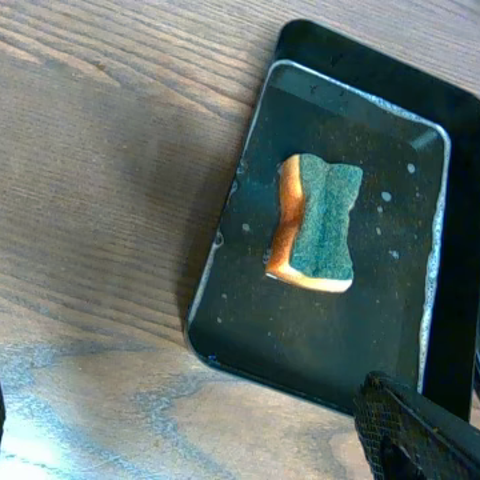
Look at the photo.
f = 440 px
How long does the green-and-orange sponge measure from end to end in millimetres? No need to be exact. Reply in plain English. Taking its longest dimension, the green-and-orange sponge measures about 91mm.
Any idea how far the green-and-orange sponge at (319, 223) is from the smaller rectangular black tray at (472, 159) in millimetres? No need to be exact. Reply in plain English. The Euclidean distance from the green-and-orange sponge to the smaller rectangular black tray measures 154mm.
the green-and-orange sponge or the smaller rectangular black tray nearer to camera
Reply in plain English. Comparing how far the green-and-orange sponge and the smaller rectangular black tray are from the camera, the nearer is the green-and-orange sponge.
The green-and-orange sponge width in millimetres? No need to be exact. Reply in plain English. A grasp on the green-and-orange sponge requires a jaw opening of about 47mm.
